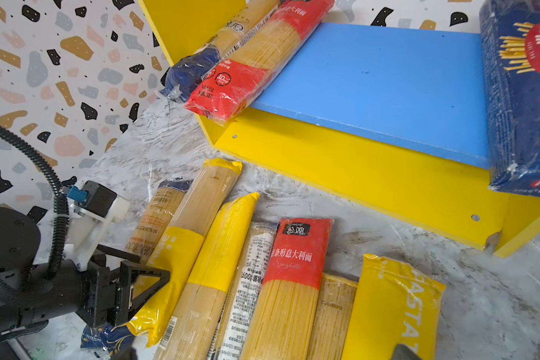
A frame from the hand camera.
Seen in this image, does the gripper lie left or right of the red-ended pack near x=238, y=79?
Right.
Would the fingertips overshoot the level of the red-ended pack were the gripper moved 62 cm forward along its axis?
Yes.
